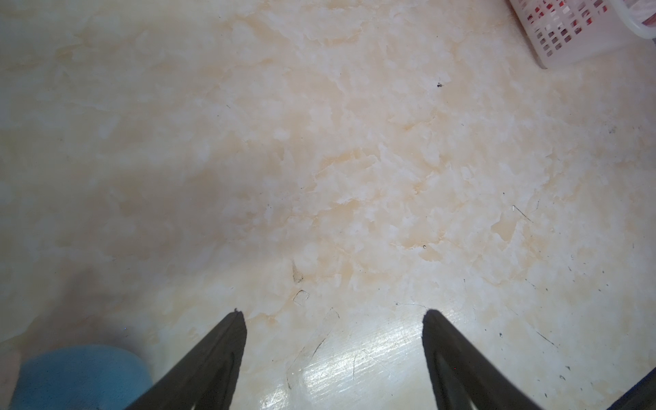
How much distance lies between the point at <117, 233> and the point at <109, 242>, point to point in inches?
0.3 inches

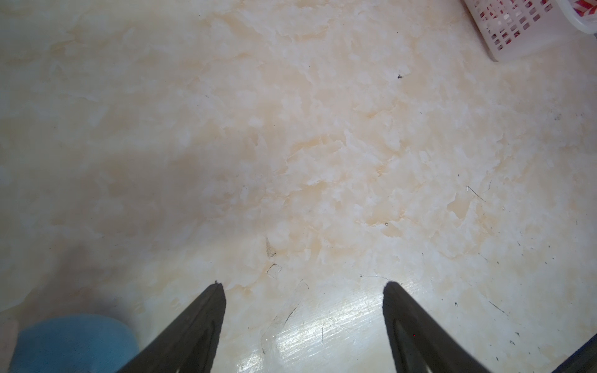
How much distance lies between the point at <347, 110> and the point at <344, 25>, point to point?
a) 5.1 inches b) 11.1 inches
a

